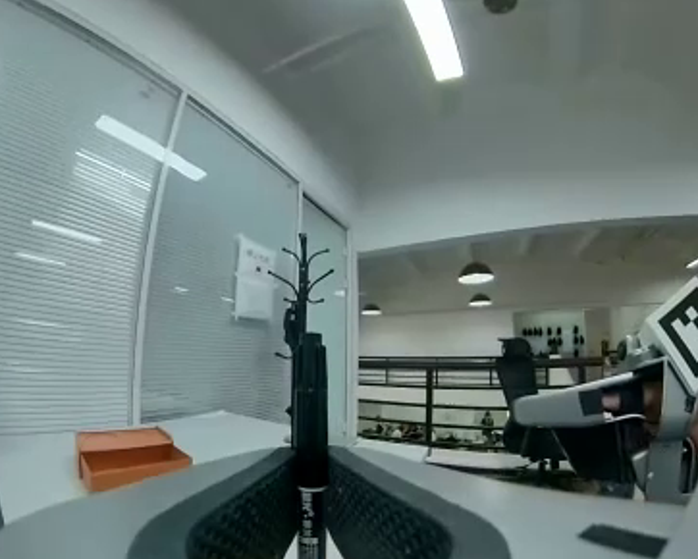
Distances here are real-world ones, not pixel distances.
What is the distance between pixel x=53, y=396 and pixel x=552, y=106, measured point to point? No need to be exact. approximately 438 centimeters
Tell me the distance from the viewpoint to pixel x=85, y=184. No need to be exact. approximately 83 centimeters
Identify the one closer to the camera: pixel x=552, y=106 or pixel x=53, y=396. pixel x=53, y=396
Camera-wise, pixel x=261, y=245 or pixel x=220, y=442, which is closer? pixel x=220, y=442
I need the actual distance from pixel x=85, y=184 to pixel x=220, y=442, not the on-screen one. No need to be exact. approximately 109 centimeters
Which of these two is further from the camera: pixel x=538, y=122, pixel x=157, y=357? pixel x=538, y=122
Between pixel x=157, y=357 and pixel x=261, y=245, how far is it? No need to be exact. approximately 94 centimeters
